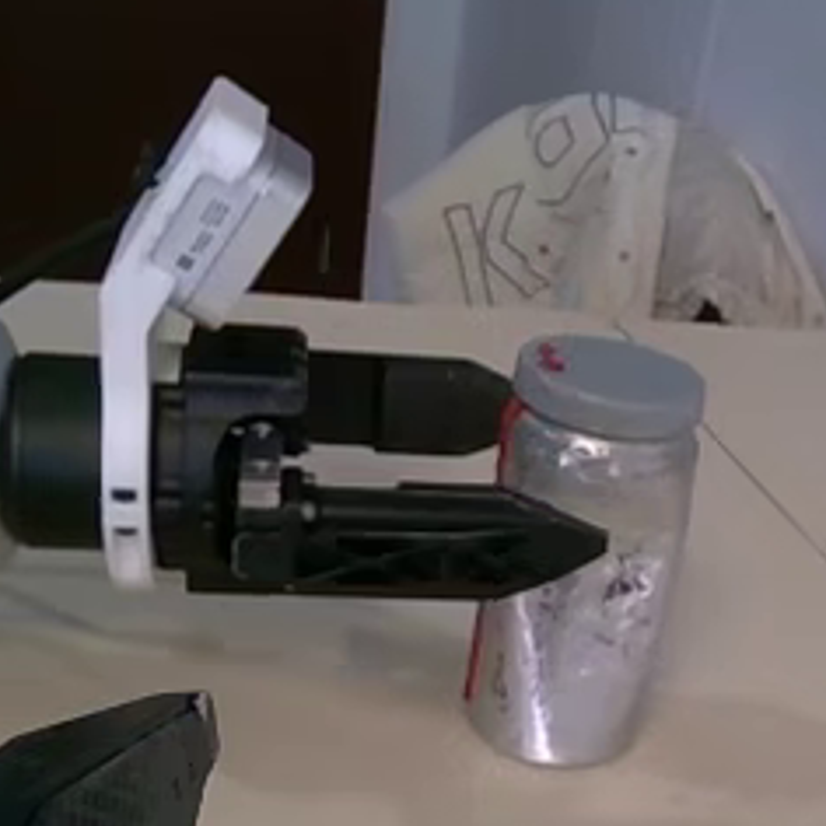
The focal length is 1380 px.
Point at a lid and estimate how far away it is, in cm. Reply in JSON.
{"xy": [600, 383], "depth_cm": 34.6}
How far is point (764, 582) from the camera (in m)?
0.506
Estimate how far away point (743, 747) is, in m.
0.408
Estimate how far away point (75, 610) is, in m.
0.411
